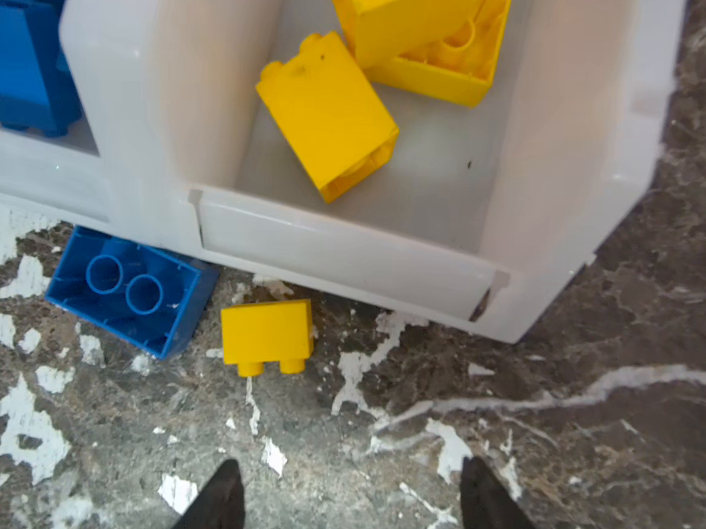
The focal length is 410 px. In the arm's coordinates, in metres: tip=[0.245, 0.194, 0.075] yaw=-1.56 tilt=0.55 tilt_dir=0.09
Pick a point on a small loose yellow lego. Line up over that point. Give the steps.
Small loose yellow lego: pixel (267, 333)
Where the gripper would land: (353, 399)
Gap right in the picture ≈ -0.030 m
Gap up in the picture ≈ 0.025 m
Picture right, in the arm's axes = (cos(yaw), sin(yaw)) = (cos(-1.56), sin(-1.56)) = (0.011, -1.000)
Picture up, in the arm's axes = (-sin(yaw), cos(yaw)) = (1.000, 0.011)
Move = gap right · picture right + gap up · picture up = -0.030 · (0.011, -1.000) + 0.025 · (1.000, 0.011) = (0.025, 0.030) m
Target = tip + move = (0.245, 0.194) + (0.025, 0.030) = (0.270, 0.224) m
Distance to move = √(0.025² + 0.030²) = 0.039 m
Already lined up (within 0.02 m)? 0.039 ≥ 0.02, so no
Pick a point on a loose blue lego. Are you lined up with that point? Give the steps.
Loose blue lego: pixel (131, 298)
Where the gripper would land: (353, 399)
Gap right in the picture ≈ -0.077 m
Gap up in the picture ≈ 0.038 m
Picture right, in the arm's axes = (cos(yaw), sin(yaw)) = (cos(-1.56), sin(-1.56)) = (0.011, -1.000)
Picture up, in the arm's axes = (-sin(yaw), cos(yaw)) = (1.000, 0.011)
Move = gap right · picture right + gap up · picture up = -0.077 · (0.011, -1.000) + 0.038 · (1.000, 0.011) = (0.037, 0.077) m
Target = tip + move = (0.245, 0.194) + (0.037, 0.077) = (0.282, 0.271) m
Distance to move = √(0.037² + 0.077²) = 0.085 m
Lined up (within 0.02 m)? 0.085 ≥ 0.02, so no
